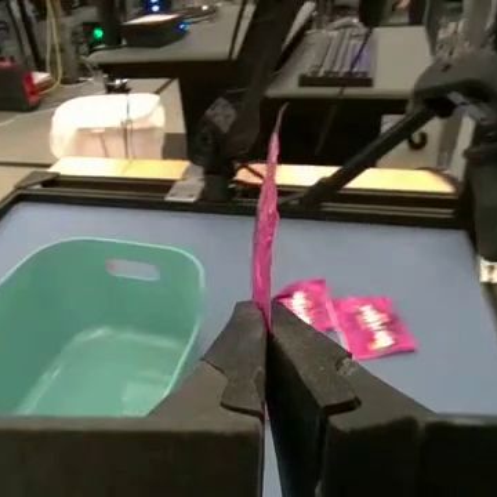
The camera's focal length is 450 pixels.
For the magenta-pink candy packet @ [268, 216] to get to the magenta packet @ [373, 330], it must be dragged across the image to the right.
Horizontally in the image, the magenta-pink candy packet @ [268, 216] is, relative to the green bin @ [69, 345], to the right.
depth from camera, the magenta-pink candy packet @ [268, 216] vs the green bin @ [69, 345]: closer
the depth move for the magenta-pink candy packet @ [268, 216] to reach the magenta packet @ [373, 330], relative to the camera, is farther
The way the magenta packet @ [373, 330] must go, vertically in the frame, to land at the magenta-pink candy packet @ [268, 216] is up.
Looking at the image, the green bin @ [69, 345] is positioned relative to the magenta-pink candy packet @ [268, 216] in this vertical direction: down.
